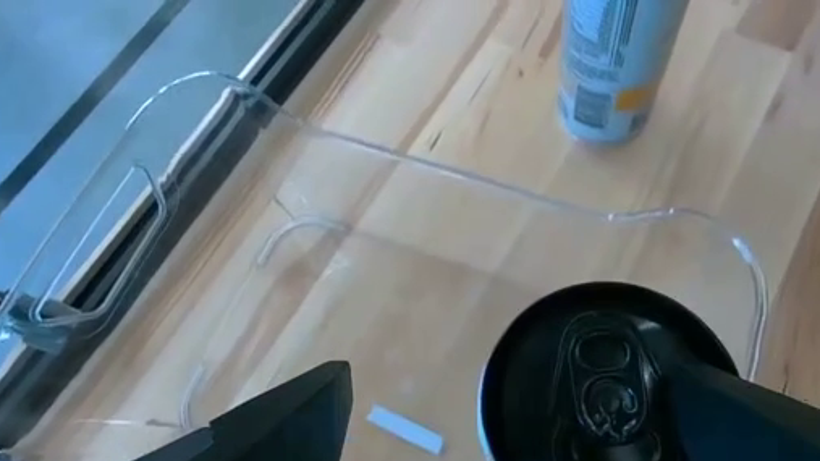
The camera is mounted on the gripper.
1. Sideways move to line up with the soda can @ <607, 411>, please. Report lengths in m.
Probably 0.018 m right.
